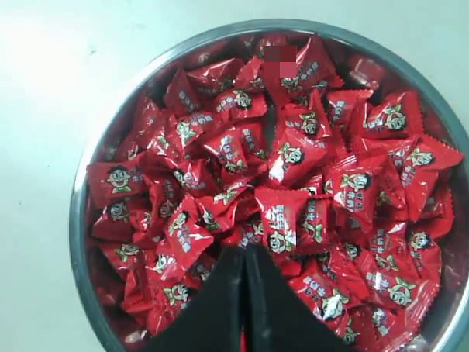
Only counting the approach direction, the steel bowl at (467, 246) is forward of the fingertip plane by 8 centimeters.
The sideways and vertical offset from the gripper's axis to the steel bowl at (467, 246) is 12 centimeters to the right and 4 centimeters down.
